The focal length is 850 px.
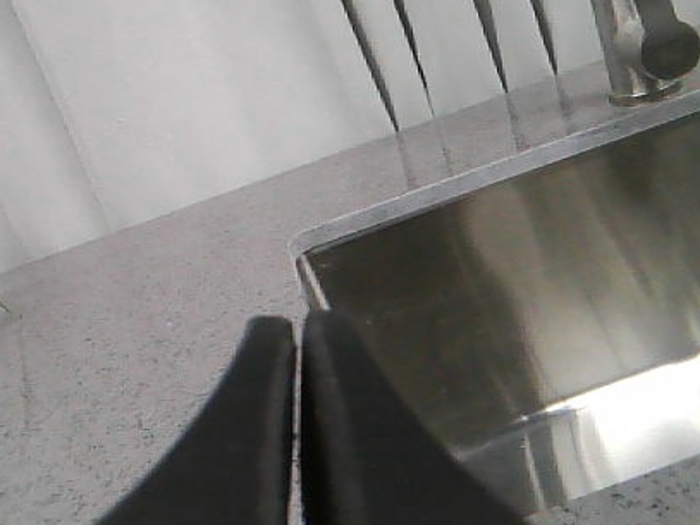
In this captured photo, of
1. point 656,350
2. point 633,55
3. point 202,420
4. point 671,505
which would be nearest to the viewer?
point 202,420

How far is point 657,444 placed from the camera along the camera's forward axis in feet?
1.99

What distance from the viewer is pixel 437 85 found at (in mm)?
765

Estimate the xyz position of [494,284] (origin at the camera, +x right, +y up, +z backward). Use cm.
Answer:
(10.3, -1.5, -62.5)

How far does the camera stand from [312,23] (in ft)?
2.40

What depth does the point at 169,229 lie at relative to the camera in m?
0.71

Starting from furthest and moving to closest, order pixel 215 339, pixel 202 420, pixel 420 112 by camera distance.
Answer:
pixel 420 112 > pixel 215 339 > pixel 202 420

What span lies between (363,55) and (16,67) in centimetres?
30.3

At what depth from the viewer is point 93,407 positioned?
46.2 cm

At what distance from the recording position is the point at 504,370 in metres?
0.65

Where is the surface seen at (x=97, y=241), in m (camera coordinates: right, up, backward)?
(-0.225, 0.018, -0.747)

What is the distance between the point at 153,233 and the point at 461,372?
0.28 meters

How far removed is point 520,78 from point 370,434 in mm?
723

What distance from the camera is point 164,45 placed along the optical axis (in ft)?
2.33

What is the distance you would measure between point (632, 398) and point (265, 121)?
36.9 centimetres

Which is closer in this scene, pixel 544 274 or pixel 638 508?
pixel 638 508

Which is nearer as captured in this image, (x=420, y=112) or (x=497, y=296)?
(x=497, y=296)

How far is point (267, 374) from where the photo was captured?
9.9 cm

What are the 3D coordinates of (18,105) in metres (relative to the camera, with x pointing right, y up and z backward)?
(-0.286, 0.134, -0.709)

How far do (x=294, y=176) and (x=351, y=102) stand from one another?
0.09 m

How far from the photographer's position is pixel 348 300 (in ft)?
1.99

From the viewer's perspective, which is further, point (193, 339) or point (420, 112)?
point (420, 112)
